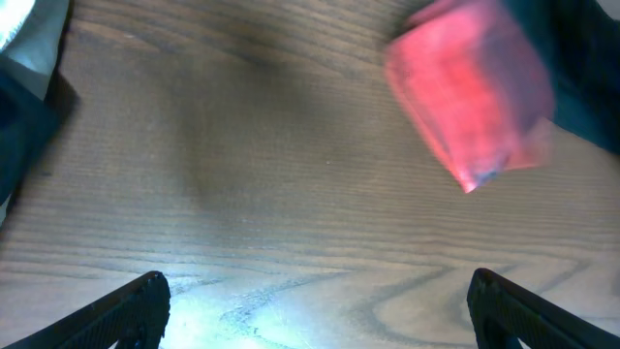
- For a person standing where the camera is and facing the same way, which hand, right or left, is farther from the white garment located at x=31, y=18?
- right
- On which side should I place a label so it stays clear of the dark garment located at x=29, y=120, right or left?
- right
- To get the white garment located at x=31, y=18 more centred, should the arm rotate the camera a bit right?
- no
